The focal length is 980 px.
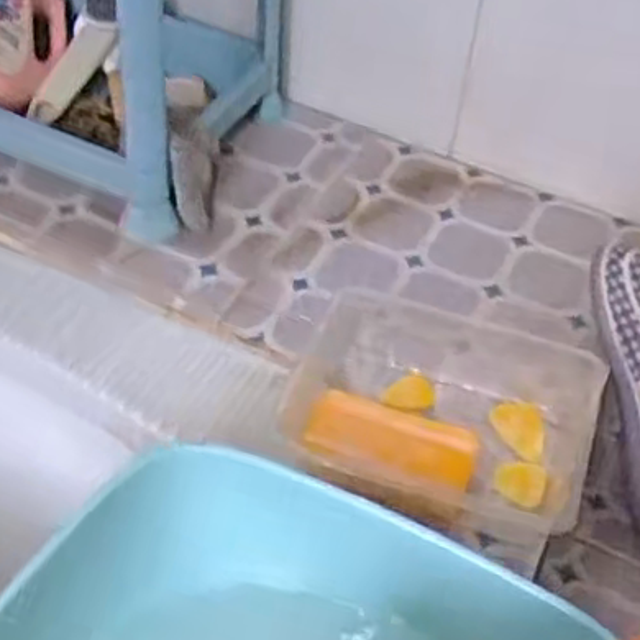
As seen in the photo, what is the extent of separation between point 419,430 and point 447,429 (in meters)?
0.020

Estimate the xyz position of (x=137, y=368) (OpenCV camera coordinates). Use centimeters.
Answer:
(-14.5, 3.7, 79.5)

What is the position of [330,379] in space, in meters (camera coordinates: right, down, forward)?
(0.009, 0.046, 0.779)

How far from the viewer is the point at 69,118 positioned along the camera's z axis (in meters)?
0.939

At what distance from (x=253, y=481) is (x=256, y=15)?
0.612 meters

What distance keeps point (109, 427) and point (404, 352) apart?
239 millimetres

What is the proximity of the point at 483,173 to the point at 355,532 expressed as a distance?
0.502 m

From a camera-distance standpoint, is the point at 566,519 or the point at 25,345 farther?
the point at 25,345

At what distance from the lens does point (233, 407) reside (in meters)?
0.774

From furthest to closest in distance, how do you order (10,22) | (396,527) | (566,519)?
1. (10,22)
2. (566,519)
3. (396,527)

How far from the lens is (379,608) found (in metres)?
0.567

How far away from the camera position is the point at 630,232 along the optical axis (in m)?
0.927

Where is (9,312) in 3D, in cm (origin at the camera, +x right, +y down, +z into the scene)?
(-25.8, -0.8, 82.7)

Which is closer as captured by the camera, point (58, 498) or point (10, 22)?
point (58, 498)

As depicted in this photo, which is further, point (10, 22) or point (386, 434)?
point (10, 22)

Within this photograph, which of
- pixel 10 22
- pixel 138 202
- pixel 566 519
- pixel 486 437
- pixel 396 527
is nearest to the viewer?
pixel 396 527

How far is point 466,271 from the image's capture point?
0.876 meters

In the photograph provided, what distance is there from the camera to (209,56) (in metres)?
0.988

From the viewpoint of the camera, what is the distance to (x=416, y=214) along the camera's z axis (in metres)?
0.924

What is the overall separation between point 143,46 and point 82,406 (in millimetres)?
293

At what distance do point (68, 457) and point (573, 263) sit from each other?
0.464m

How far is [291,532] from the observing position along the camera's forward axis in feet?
1.862

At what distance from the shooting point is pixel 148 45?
2.560 ft
